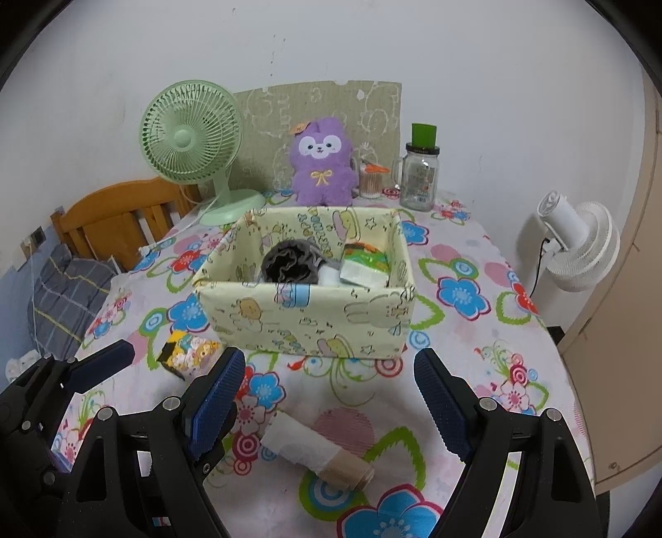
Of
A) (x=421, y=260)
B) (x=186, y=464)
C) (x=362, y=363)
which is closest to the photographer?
(x=186, y=464)

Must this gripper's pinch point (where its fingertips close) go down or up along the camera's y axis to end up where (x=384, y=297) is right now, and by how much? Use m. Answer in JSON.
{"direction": "up", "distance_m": 0.026}

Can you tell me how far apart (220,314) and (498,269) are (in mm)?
403

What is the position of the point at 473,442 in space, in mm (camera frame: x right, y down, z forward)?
(45, 49, 58)

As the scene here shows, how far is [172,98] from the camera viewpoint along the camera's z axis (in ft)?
0.978

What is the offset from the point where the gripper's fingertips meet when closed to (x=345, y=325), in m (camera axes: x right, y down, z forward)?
(0.013, -0.001, 0.085)

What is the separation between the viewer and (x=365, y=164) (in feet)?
1.805

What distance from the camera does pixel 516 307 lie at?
287 mm

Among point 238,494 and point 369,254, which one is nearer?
point 238,494

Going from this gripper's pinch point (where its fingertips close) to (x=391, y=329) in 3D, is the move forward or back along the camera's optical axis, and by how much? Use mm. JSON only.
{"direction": "forward", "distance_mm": 84}

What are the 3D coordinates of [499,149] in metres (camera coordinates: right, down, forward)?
(0.454, -0.358, 0.499)

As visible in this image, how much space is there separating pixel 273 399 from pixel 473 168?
68.7 centimetres

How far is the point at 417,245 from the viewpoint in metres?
0.409

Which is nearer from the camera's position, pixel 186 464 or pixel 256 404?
pixel 186 464

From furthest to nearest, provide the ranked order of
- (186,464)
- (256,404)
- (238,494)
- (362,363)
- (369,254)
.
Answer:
(369,254), (362,363), (256,404), (238,494), (186,464)

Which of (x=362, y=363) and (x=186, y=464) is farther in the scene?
(x=362, y=363)

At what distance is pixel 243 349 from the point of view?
26.7 cm

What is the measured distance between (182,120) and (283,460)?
0.512 metres

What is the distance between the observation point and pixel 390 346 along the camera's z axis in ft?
0.744

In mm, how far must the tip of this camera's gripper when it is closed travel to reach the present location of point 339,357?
135

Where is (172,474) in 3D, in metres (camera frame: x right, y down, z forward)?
(-0.041, 0.050, 0.043)

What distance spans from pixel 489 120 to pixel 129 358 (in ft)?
2.583

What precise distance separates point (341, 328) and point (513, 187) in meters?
0.702

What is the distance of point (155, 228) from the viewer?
699 millimetres

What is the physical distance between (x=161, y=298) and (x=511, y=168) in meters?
0.868

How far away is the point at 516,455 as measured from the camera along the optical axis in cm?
14.8

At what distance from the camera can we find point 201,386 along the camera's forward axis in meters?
0.081
